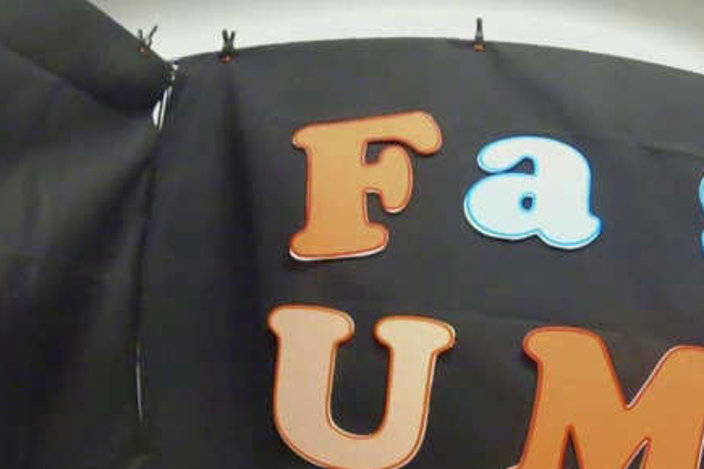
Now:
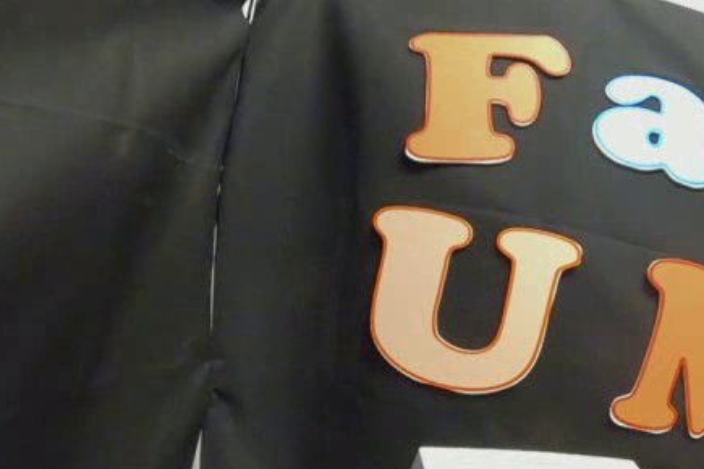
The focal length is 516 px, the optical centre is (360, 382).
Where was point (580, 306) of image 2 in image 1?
[461, 384]
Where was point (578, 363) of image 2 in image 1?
[468, 438]
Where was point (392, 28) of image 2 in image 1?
[278, 124]
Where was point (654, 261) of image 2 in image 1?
[530, 332]
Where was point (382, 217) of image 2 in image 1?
[275, 317]
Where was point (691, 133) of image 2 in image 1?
[568, 190]
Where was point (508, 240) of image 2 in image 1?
[385, 329]
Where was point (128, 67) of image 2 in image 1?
[34, 202]
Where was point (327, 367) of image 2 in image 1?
[248, 456]
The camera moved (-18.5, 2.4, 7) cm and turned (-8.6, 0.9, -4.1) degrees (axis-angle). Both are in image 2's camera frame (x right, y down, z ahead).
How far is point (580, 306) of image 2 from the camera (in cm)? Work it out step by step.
Match in image 1: (461, 384)
Lens distortion: too large to triangulate
Estimated depth ≈ 72.4 cm
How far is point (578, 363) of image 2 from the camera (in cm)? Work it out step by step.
Match in image 1: (468, 438)
Lens distortion: too large to triangulate
Estimated depth ≈ 73.7 cm
